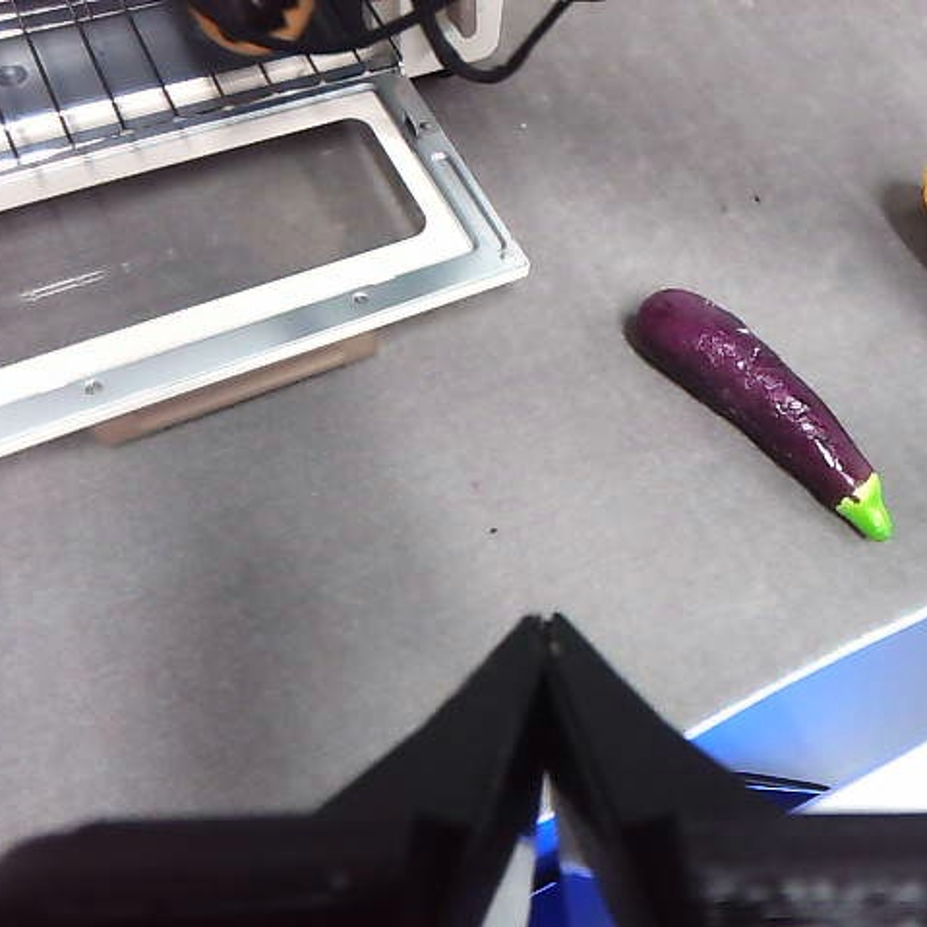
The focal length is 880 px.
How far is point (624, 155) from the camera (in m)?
0.54
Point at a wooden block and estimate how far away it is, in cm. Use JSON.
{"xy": [177, 411], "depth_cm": 41.8}
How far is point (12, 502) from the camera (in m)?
0.39
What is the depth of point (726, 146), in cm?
55.1
